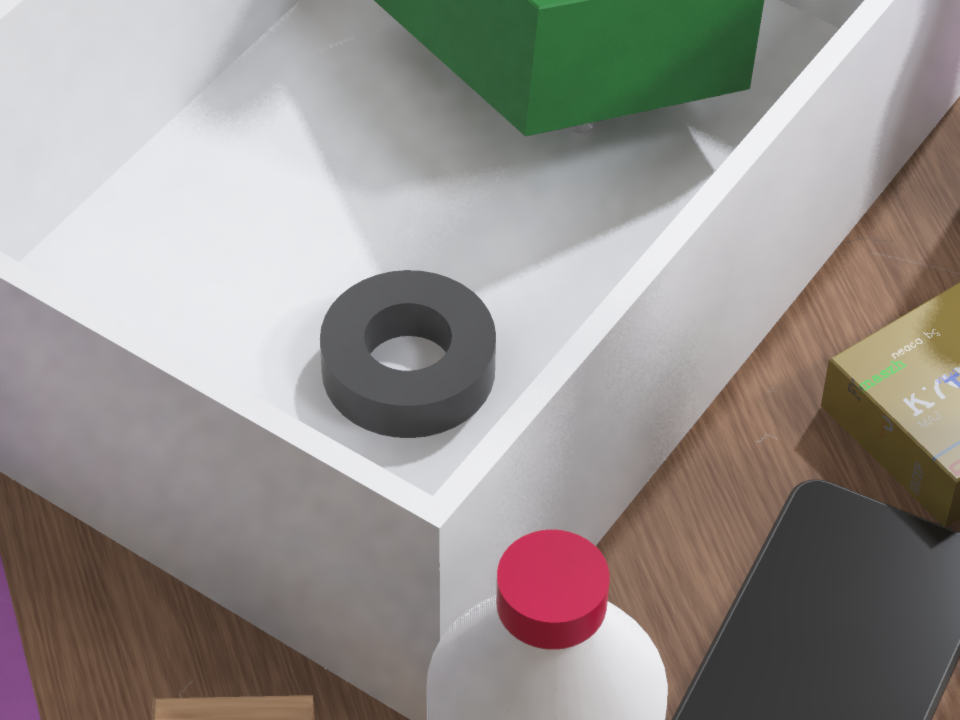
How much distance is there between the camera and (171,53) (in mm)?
1028

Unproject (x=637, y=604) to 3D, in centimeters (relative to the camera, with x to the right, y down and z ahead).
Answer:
(5.5, 8.5, 91.0)

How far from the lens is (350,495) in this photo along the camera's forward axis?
802mm

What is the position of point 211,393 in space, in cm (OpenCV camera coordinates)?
(-8.3, 1.0, 81.4)

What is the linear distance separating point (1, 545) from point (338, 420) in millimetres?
129

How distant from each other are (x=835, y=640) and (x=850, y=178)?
0.19 m

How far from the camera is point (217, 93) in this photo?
41.80 inches

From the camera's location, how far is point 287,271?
39.44 inches

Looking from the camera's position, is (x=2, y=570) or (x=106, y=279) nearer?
(x=2, y=570)

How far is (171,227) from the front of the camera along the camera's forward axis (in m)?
1.01

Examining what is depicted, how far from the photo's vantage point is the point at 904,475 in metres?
0.94

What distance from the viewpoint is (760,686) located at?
88.0 cm

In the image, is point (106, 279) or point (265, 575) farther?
point (106, 279)

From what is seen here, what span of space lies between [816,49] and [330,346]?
0.26m

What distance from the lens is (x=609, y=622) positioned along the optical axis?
71.8 cm

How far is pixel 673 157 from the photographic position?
1042 mm

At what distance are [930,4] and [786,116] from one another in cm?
11.2

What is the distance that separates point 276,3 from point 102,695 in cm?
32.8

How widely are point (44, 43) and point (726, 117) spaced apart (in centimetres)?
27.8

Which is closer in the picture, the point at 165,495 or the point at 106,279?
the point at 165,495

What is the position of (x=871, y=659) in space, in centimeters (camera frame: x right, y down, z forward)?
(13.2, 10.1, 88.7)
